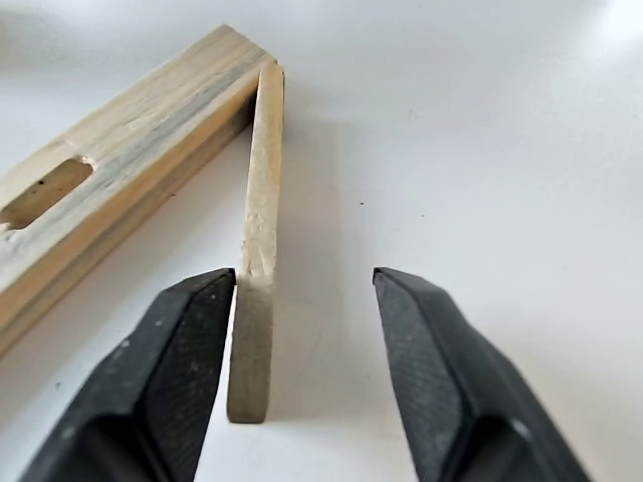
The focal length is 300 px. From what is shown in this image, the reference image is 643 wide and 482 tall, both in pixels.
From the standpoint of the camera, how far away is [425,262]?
130 millimetres

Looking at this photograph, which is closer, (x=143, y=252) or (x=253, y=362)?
(x=253, y=362)

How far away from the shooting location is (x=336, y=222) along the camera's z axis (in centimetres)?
13.5

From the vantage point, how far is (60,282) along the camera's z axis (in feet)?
0.352

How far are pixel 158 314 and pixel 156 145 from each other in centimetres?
8.4

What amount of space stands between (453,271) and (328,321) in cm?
5.9

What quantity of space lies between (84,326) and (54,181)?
0.054 metres

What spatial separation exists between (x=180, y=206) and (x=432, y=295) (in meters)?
0.111

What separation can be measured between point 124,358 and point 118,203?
0.076m

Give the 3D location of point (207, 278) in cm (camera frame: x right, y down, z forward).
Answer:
(-3.0, 0.5, 8.3)

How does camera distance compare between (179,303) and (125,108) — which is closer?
(179,303)

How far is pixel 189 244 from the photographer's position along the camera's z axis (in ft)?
0.411

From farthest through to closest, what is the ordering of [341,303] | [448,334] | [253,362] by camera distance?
[341,303], [253,362], [448,334]

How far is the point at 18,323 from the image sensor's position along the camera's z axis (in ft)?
0.328

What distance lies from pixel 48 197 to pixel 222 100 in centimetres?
7.8

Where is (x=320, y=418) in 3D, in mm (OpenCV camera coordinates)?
(2, 50, 96)

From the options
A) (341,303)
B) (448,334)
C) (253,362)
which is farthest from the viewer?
(341,303)

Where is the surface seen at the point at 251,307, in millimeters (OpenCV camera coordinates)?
(-20, 15, 92)

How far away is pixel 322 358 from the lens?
106 millimetres

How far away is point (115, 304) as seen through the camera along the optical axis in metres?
0.112

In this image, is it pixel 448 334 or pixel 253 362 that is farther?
pixel 253 362

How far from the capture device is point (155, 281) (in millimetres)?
117

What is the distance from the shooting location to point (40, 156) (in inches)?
4.50
